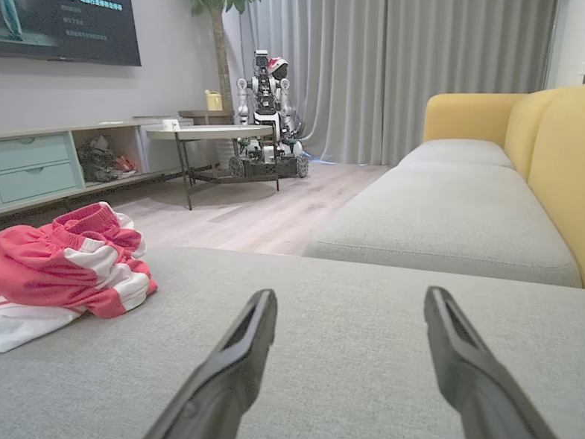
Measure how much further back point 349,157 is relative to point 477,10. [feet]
By about 2.9 feet.
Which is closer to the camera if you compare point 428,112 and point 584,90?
The closer one is point 584,90.
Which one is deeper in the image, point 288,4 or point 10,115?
Looks like point 288,4.
